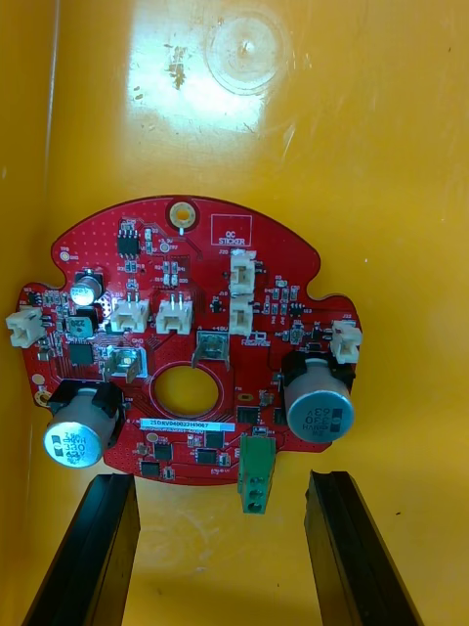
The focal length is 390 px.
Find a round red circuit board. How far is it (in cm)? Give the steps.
Position in the image: (195, 285)
Endpoints: (17, 301), (351, 386)
Span in pixels = sqrt((351 - 17)**2 + (386 - 301)**2) = 345 px
Real span ~ 8.8 cm
Distance from the camera = focal length * real span / span in pixels = 390 * 8.8 / 345 = 9.9 cm
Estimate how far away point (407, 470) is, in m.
0.12
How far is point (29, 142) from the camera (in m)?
0.10
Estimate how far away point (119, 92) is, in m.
0.10
